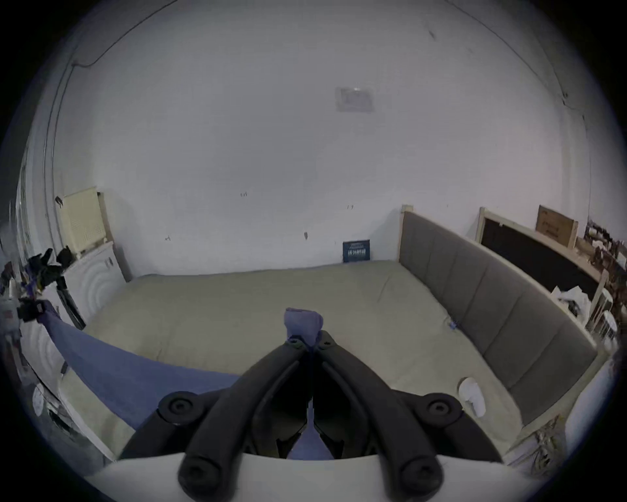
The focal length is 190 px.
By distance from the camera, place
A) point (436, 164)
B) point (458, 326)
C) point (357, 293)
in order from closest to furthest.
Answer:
point (458, 326), point (357, 293), point (436, 164)

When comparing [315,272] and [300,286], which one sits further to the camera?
[315,272]

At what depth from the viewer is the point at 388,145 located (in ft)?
2.977

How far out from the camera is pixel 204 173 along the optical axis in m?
0.913

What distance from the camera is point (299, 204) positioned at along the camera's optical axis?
1.027m

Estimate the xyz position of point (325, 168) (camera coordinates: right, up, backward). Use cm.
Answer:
(6.7, 45.4, -95.6)

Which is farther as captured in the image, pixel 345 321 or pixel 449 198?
pixel 449 198

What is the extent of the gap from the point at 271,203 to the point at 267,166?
21.0 centimetres

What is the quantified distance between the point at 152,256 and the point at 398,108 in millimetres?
1968

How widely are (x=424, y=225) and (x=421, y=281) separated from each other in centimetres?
27.3

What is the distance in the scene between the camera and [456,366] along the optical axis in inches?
15.16

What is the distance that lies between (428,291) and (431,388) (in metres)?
0.456

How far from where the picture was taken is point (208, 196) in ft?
3.176

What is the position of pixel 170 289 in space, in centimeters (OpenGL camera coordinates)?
(-89.4, -23.7, -92.3)

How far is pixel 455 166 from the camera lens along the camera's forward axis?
95.1 cm

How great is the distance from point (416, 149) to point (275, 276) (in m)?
1.150

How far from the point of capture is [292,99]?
0.790 meters

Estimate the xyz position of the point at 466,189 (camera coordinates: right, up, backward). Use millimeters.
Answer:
(1132, 459, -1018)

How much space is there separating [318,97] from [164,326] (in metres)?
1.392

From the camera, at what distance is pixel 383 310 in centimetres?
69.7

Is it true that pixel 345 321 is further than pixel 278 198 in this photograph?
No

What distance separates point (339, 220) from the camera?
107.5 cm

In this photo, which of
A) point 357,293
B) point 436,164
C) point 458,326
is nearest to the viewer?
point 458,326
